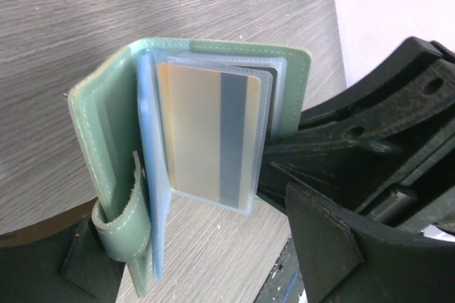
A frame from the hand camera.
Operator: Operator check: the sage-green cover @ (102, 98) left or right of TCP?
Robot: Left
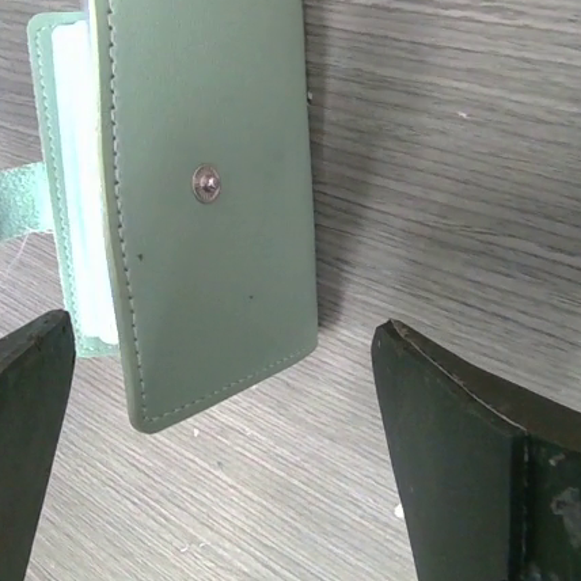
Operator: Operator check: the green strap @ (0, 201) left or right of TCP?
Robot: Left
